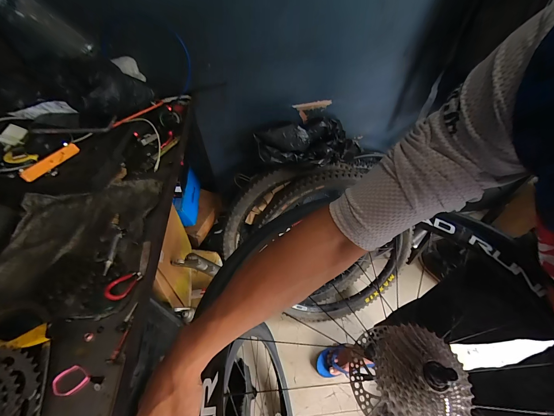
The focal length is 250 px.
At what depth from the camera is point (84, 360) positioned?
33.8 cm

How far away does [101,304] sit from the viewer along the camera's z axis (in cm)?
37.7

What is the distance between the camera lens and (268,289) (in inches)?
12.01

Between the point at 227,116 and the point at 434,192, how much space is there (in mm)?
818

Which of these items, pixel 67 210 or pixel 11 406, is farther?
pixel 67 210

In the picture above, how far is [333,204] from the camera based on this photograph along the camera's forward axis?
0.302m

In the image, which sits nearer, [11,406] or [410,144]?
[410,144]

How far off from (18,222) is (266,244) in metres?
0.477

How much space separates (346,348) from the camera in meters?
1.039

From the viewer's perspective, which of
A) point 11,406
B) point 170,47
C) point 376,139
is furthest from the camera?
point 376,139

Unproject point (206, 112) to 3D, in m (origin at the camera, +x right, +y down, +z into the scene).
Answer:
(-0.246, -0.333, 0.879)

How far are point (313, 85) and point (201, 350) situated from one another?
1.002 meters

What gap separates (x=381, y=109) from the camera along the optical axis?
91.4 centimetres

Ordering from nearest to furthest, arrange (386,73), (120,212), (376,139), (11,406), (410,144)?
1. (410,144)
2. (11,406)
3. (120,212)
4. (386,73)
5. (376,139)

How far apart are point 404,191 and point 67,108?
704 mm

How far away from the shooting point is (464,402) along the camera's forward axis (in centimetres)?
33.4

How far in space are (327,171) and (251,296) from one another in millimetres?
656

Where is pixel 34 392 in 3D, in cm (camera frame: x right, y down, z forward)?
(-28.1, 21.3, 29.1)

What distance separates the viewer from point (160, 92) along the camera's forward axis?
0.920m

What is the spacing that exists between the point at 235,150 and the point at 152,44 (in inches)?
16.46

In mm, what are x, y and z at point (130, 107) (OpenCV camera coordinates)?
(-338, -232, 583)

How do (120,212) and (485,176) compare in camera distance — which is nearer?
(485,176)

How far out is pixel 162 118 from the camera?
2.156 ft
